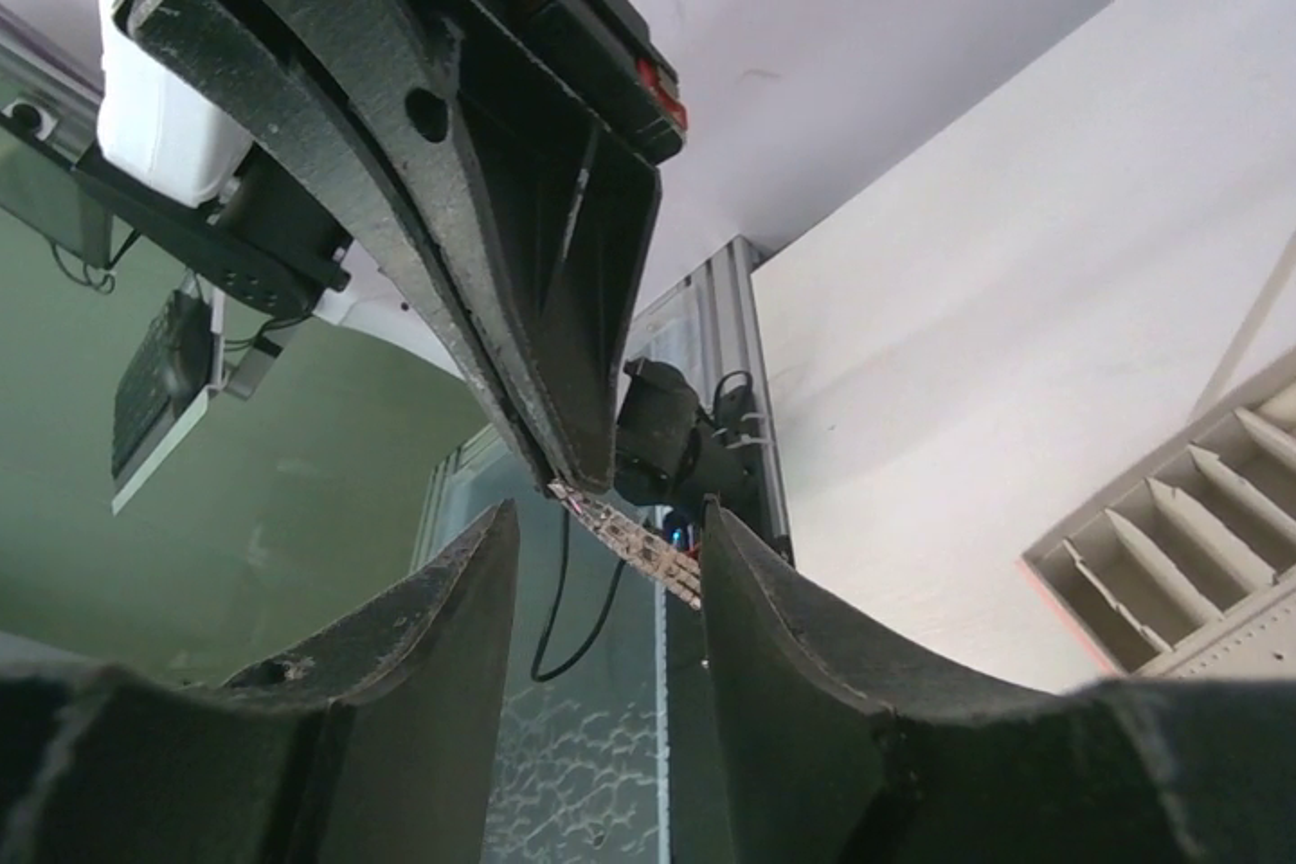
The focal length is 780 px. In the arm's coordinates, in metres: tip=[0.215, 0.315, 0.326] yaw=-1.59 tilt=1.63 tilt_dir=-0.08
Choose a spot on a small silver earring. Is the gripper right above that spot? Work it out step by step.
Small silver earring: at (623, 533)
Spot straight below the gripper: (1208, 847)
Offset right in the picture ≈ -0.013 m
Offset up in the picture ≈ 0.013 m
Picture right, in the arm's axes = (cos(yaw), sin(yaw)) = (cos(-1.59), sin(-1.59)) = (-0.019, -1.000)
Picture up, in the arm's axes = (-sin(yaw), cos(yaw)) = (1.000, -0.019)
Move = offset right · picture right + offset up · picture up = -0.013 · (-0.019, -1.000) + 0.013 · (1.000, -0.019) = (0.013, 0.013) m
Goal = tip + move = (0.215, 0.315) + (0.013, 0.013) = (0.228, 0.328) m
Distance to move = √(0.013² + 0.013²) = 0.018 m
Lined up (within 0.02 m)? 0.018 < 0.02, so yes
